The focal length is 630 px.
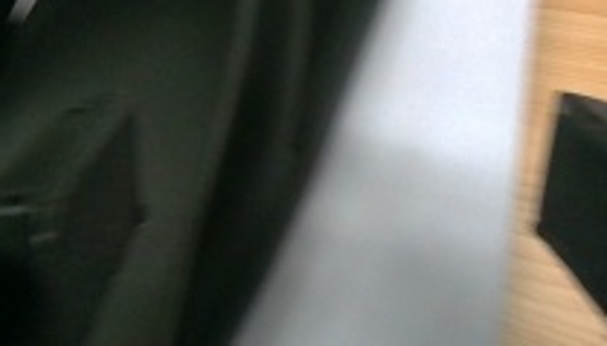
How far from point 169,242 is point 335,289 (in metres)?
0.05

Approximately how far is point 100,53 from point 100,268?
12.4cm

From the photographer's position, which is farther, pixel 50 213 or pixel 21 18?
pixel 21 18

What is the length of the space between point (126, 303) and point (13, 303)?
0.297 feet

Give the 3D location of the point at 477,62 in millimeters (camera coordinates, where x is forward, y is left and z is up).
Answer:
(218, -60, 38)

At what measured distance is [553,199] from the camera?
0.10m

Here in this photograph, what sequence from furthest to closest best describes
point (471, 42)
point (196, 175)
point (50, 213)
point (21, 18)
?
1. point (471, 42)
2. point (21, 18)
3. point (196, 175)
4. point (50, 213)

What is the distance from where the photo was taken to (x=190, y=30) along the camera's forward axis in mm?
200

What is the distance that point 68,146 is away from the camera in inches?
3.33

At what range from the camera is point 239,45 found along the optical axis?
0.507ft

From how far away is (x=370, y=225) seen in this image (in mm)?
191

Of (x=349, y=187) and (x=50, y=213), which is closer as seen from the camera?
(x=50, y=213)

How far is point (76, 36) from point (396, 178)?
0.11 m

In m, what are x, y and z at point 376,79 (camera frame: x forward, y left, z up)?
(0.215, -0.025, 0.032)

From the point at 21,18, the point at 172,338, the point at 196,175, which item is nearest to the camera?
the point at 172,338

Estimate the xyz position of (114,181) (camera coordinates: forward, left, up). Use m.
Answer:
(0.091, 0.027, -0.001)

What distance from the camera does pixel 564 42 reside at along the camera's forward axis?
0.785 feet

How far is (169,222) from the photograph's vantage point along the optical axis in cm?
17.1

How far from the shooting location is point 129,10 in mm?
202

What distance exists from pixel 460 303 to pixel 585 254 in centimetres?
9.4

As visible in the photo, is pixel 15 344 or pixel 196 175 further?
pixel 196 175

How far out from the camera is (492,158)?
0.20 m
